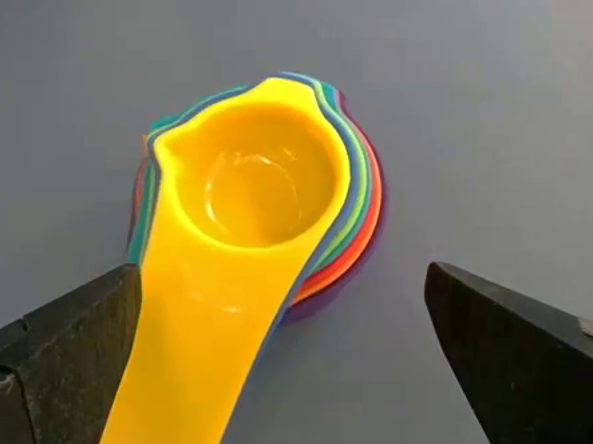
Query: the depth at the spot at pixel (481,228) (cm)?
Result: About 20 cm.
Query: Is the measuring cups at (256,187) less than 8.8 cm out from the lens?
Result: No.
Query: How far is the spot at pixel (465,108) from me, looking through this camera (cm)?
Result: About 22 cm.
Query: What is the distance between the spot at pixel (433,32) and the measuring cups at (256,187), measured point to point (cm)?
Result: About 16 cm.
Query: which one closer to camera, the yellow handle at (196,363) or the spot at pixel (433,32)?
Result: The yellow handle at (196,363).
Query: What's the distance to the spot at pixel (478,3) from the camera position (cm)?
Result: About 25 cm.
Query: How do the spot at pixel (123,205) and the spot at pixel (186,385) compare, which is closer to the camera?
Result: The spot at pixel (186,385).
